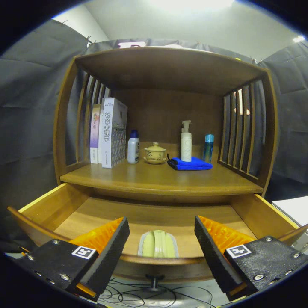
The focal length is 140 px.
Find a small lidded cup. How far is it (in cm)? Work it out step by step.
Location: (155, 153)
Edges: (145, 153), (166, 153)
Size in pixels = 166 - 145 = 21 px
Actual size: about 7.7 cm
Distance from the camera = focal length * actual size / size in pixels = 140 * 7.7 / 21 = 51.3 cm
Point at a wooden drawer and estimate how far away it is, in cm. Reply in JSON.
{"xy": [54, 205], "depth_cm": 23.9}
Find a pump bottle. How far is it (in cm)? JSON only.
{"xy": [186, 140], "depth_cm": 52.9}
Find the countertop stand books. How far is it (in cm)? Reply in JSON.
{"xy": [109, 132], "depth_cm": 39.6}
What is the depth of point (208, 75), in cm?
36.7
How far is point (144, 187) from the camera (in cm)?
29.3
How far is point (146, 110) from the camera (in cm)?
58.8
